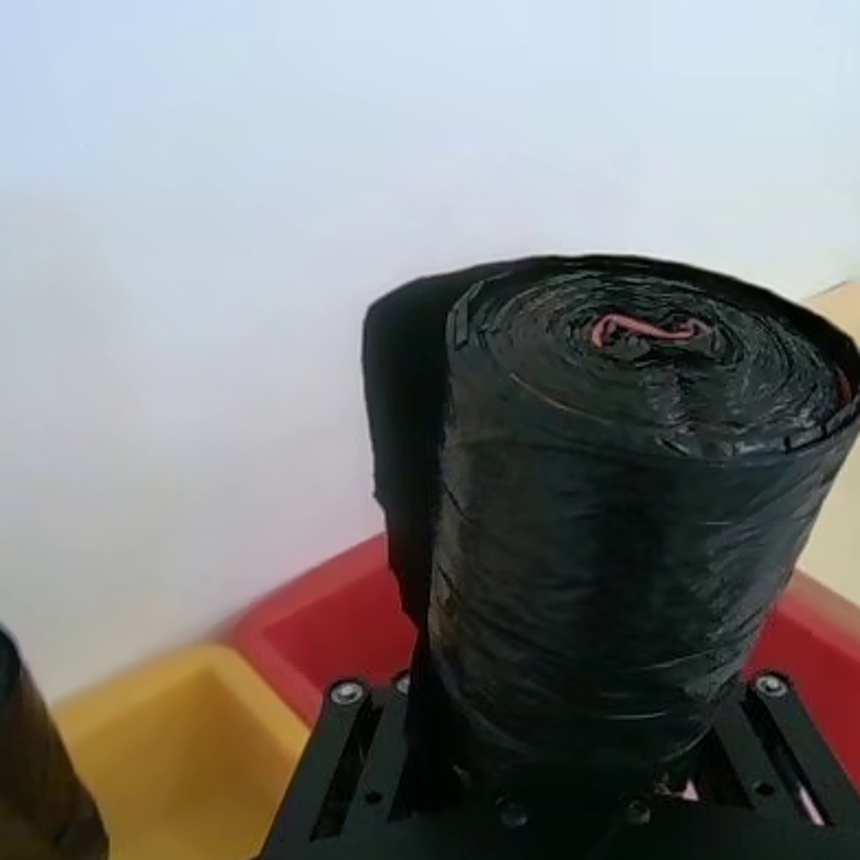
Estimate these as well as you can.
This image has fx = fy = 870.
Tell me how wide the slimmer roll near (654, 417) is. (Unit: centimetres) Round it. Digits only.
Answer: 4
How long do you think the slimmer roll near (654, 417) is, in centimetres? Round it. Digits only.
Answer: 7
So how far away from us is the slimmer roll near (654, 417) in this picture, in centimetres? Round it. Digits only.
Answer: 9
